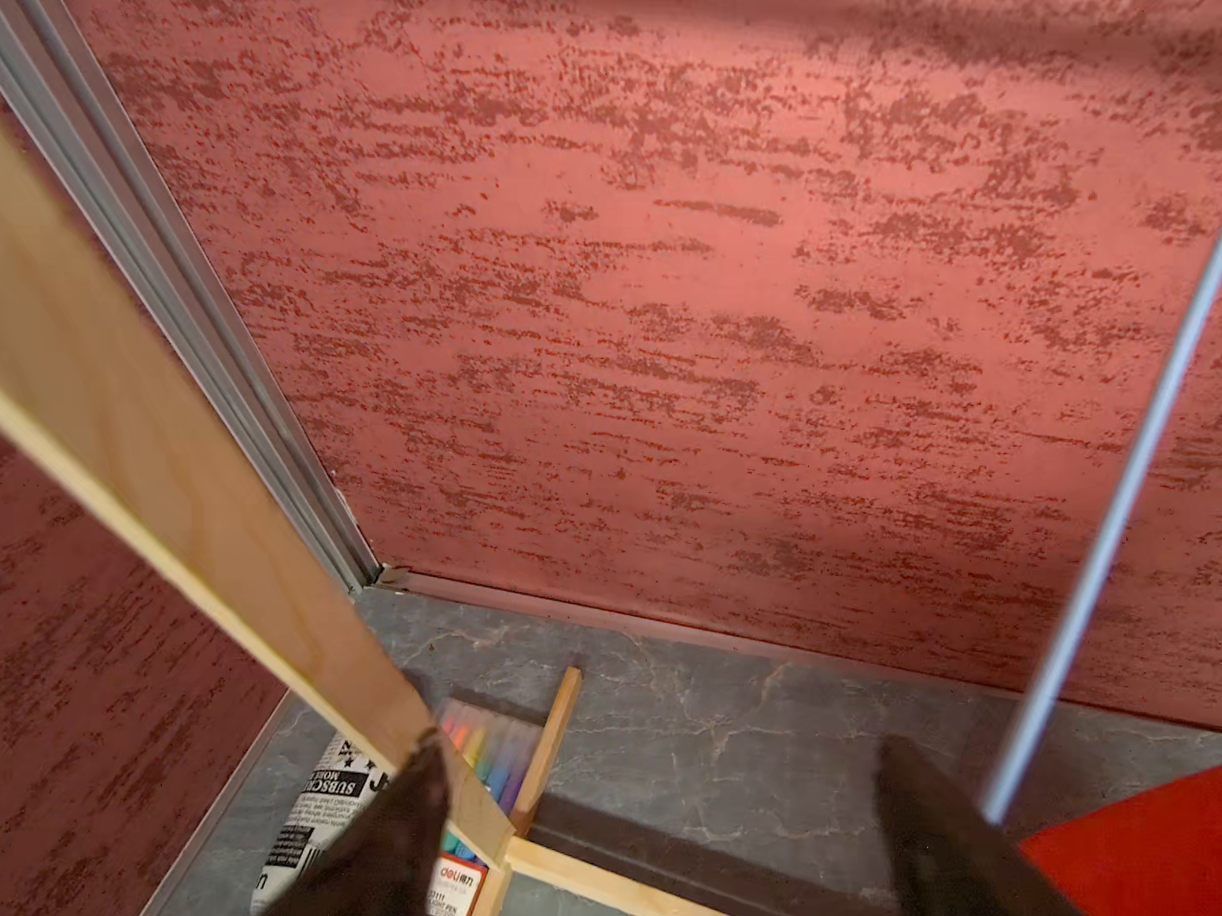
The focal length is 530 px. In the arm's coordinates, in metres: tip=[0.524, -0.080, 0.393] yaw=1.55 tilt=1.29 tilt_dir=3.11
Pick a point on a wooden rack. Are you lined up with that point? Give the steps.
Wooden rack: pixel (116, 425)
Spot straight below the gripper: below the image
Gap right in the image ≈ -0.103 m
Gap up in the image ≈ 0.040 m
Image right, in the arm's axes = (cos(yaw), sin(yaw)) = (cos(1.55), sin(1.55)) = (0.021, 1.000)
Image up, in the arm's axes = (-sin(yaw), cos(yaw)) = (-1.000, 0.021)
Move = gap right * image right + gap up * image up = -0.103 * (0.021, 1.000) + 0.040 * (-1.000, 0.021) = (-0.042, -0.102) m
Goal = tip + move = (0.524, -0.080) + (-0.042, -0.102) = (0.482, -0.182) m
Distance to move = sqrt((-0.042)^2 + (-0.102)^2) = 0.110 m
Lined up (within 0.02 m)? 0.110 >= 0.02, so no
